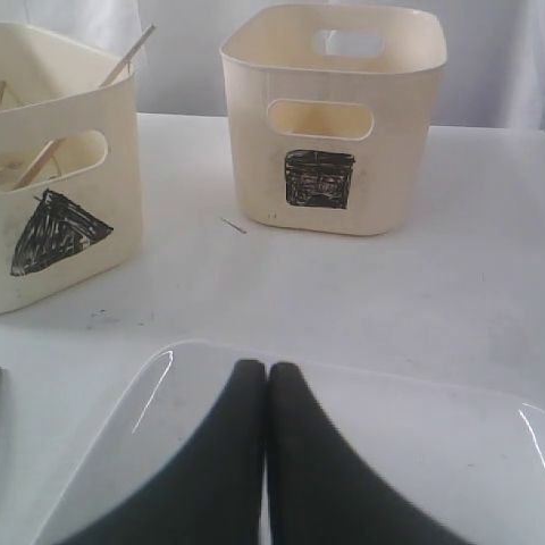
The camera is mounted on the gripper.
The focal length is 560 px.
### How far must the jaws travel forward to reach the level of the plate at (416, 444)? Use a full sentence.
Projected onto the approach axis, the distance from the fingertips to the plate at (416, 444) comes to 6.2in.

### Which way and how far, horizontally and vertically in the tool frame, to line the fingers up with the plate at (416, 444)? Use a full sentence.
To center the plate at (416, 444) on the tool axis, the gripper moves 3.4in to the right and 5.5in down.

